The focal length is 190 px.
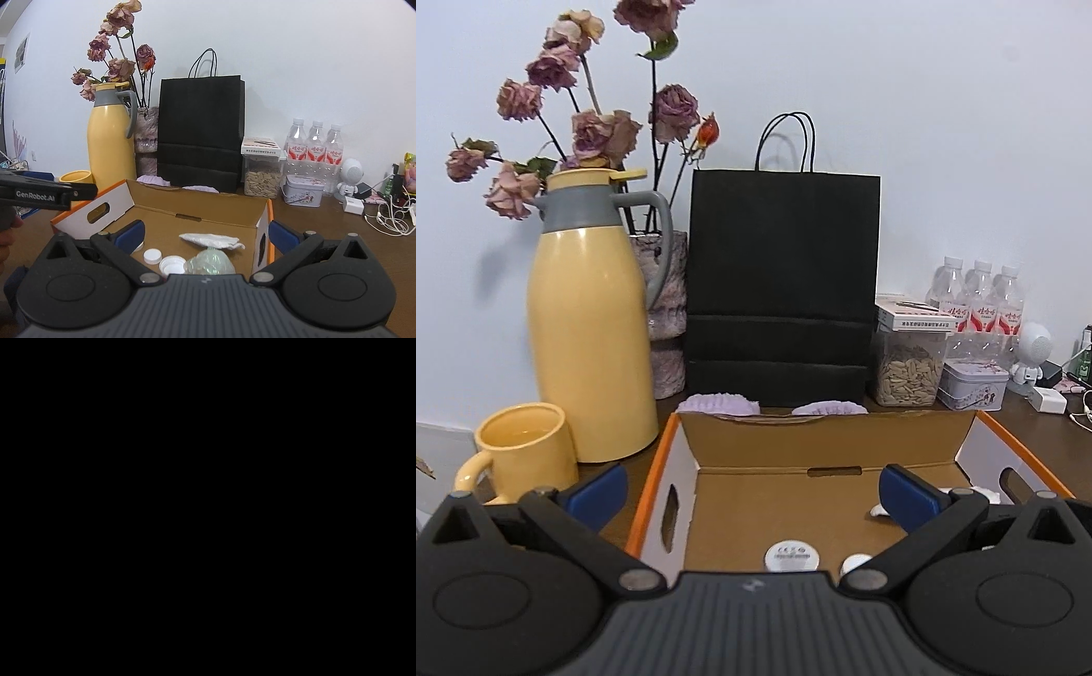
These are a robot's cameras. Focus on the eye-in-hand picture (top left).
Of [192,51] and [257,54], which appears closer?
[257,54]

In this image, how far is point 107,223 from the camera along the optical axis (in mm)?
356

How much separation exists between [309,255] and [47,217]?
53.2 centimetres

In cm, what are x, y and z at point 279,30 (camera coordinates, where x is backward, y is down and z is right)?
(-46.2, -45.4, 22.8)

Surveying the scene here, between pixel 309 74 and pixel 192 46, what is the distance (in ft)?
1.296

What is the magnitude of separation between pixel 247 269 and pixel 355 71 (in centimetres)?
64.8

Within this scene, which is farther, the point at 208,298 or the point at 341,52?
the point at 341,52

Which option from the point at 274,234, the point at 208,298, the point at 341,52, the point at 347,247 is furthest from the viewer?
the point at 341,52

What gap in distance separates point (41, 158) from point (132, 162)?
3.904 feet

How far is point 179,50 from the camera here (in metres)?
0.579

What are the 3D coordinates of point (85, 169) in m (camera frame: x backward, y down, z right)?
(-0.896, -0.023, -0.656)

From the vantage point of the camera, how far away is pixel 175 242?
0.335 metres

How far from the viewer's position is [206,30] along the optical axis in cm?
52.8

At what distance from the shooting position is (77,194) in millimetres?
160

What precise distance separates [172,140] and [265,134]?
286mm

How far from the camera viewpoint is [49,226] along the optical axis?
32.7cm

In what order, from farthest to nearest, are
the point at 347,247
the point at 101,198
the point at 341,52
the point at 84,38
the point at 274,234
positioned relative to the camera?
the point at 84,38, the point at 341,52, the point at 101,198, the point at 274,234, the point at 347,247

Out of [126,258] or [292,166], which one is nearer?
[126,258]

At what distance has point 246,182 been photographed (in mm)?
526

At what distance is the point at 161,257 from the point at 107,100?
40.7 cm

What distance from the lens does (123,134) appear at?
0.468 metres

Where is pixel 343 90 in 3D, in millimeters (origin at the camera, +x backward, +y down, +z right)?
(-458, -260, 425)

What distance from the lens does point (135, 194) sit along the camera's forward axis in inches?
17.20
